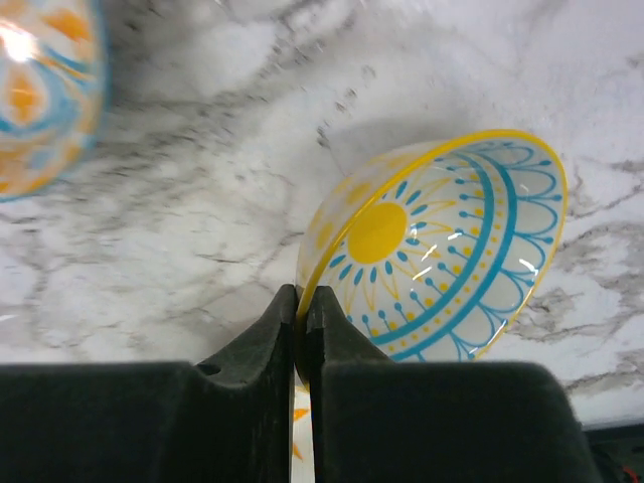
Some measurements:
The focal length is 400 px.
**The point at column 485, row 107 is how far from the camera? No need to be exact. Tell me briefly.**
7in or so.

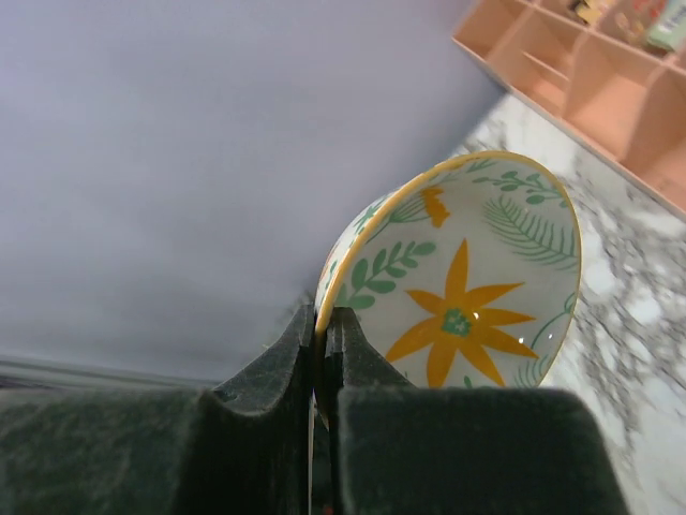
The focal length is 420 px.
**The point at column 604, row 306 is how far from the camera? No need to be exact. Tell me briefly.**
14in or so.

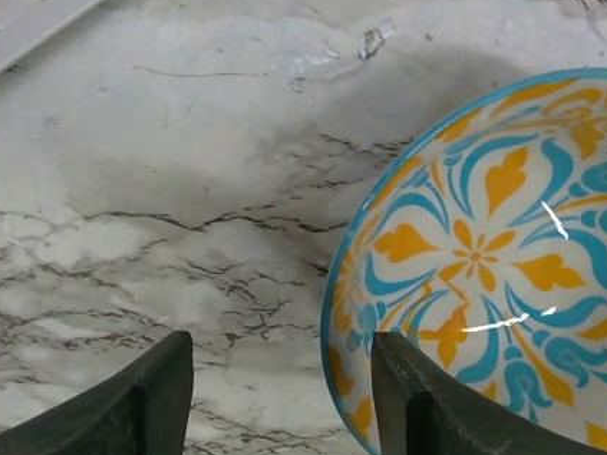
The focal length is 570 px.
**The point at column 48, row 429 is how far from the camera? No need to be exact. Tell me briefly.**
3in or so.

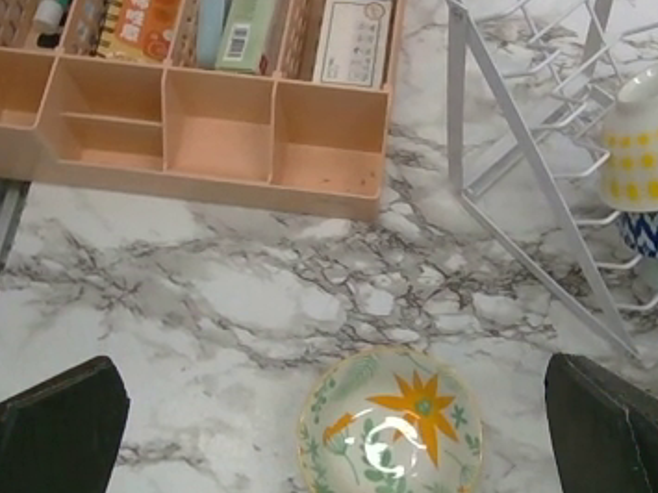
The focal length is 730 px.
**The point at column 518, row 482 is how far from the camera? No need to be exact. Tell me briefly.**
20in or so.

